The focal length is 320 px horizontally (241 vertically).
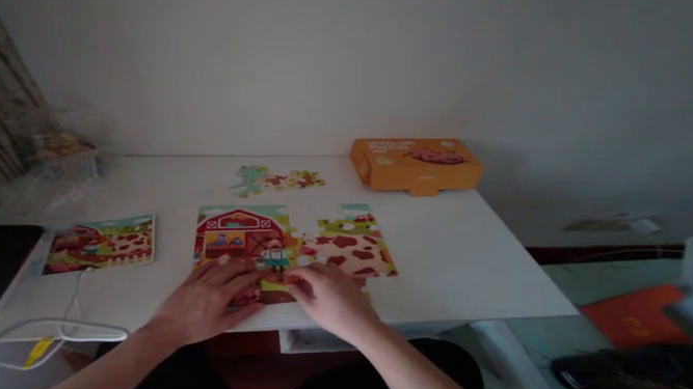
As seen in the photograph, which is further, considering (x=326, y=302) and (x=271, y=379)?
(x=271, y=379)

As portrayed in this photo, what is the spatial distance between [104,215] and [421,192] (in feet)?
1.93

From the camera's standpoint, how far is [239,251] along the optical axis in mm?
486

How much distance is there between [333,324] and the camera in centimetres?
38.1

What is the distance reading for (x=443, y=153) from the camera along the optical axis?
0.72 metres

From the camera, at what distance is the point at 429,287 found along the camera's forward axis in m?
0.52

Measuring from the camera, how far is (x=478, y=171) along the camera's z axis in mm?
736

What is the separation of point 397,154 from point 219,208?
1.241ft

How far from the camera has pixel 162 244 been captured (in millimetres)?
462

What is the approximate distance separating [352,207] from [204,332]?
370 millimetres

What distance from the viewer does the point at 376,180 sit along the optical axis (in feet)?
2.13

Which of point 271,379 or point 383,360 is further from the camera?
point 271,379

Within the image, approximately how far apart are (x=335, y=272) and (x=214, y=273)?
16.0 centimetres

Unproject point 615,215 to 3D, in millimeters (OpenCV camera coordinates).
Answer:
(862, 94, 1331)

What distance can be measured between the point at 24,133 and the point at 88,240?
268mm

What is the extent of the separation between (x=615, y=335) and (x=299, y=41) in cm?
104.8

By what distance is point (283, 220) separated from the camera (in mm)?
559

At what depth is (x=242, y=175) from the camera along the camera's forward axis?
628 mm

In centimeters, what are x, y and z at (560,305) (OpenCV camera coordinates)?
(29.8, 21.5, 56.0)

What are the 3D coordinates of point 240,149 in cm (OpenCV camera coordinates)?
(-22.3, -12.8, 64.7)
